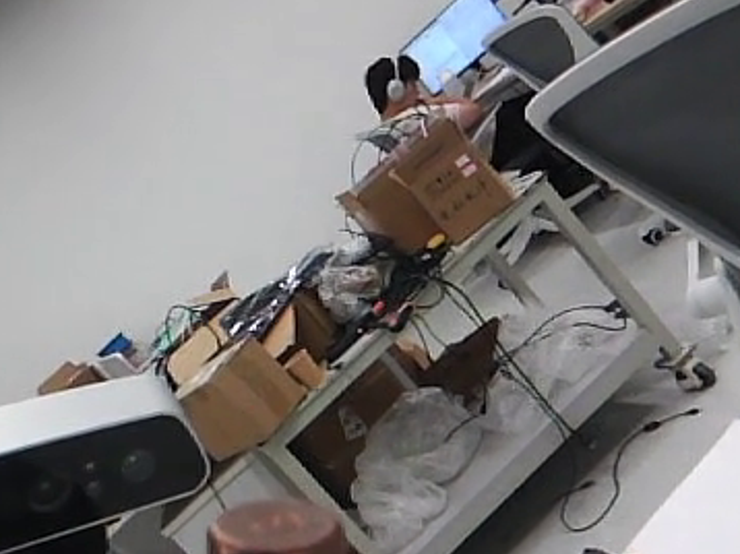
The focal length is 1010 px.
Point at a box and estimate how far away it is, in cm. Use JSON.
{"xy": [242, 395], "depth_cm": 226.6}
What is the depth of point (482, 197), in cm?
242.0
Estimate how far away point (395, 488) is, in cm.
256.8
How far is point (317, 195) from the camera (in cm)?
395.8
